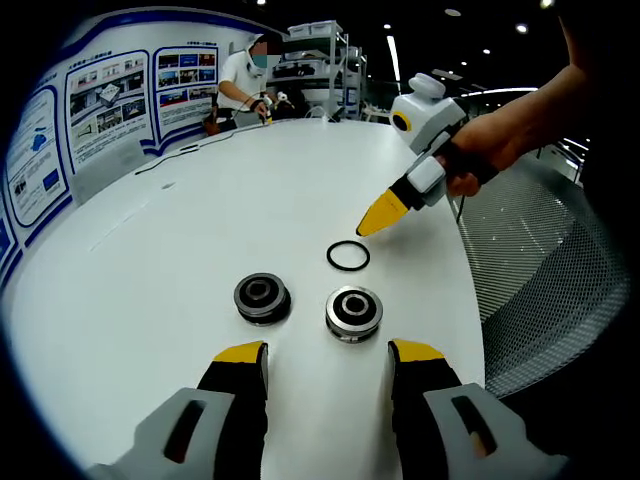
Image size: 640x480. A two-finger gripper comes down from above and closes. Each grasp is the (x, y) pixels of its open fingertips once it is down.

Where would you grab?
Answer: [[312, 307], [392, 324]]

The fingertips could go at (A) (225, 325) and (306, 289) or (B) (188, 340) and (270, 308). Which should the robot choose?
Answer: A

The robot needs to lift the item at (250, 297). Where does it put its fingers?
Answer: [[226, 313], [301, 289]]

